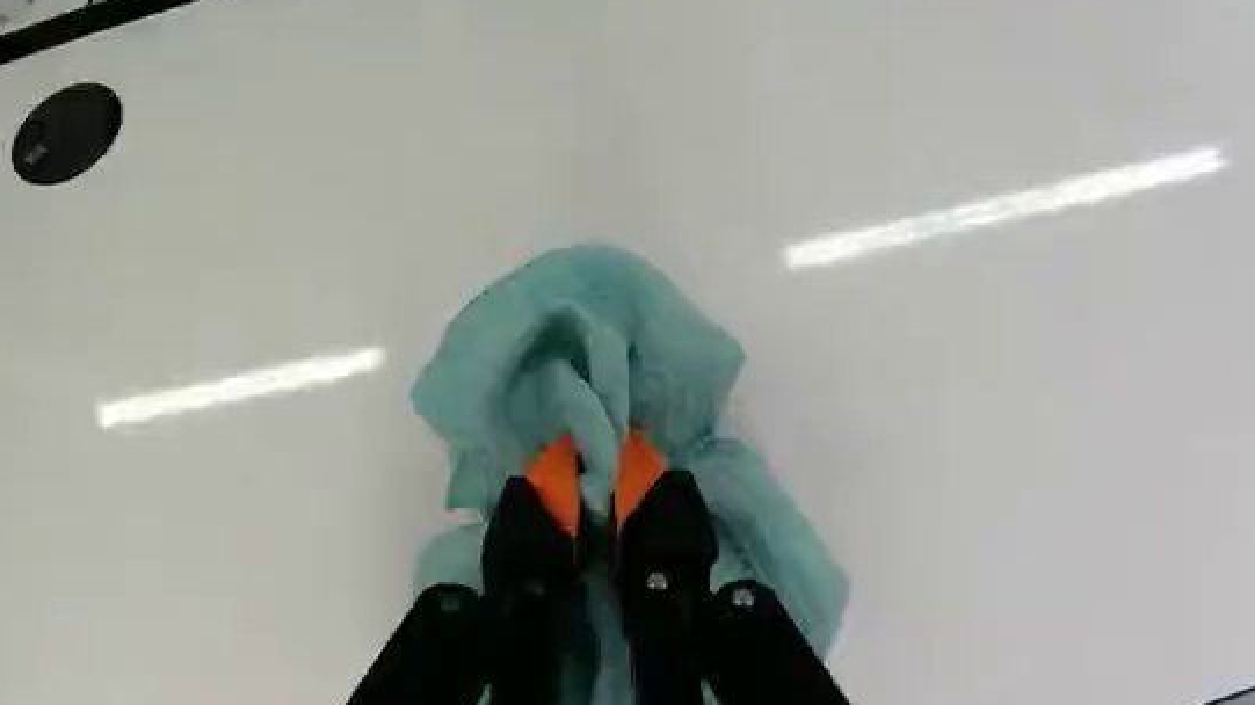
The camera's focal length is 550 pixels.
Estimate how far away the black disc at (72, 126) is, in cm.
39.6
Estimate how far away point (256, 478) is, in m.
0.307
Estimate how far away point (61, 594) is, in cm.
29.7
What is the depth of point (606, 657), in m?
0.143
